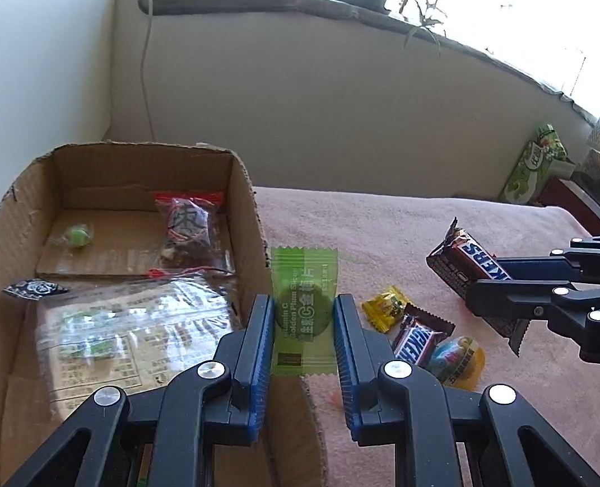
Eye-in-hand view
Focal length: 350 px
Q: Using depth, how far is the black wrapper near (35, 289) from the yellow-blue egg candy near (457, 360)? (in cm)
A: 27.8
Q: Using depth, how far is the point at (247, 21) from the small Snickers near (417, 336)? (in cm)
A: 61.5
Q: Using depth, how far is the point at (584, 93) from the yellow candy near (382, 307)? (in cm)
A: 254.4
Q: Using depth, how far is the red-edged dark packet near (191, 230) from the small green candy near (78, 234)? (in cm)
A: 8.9
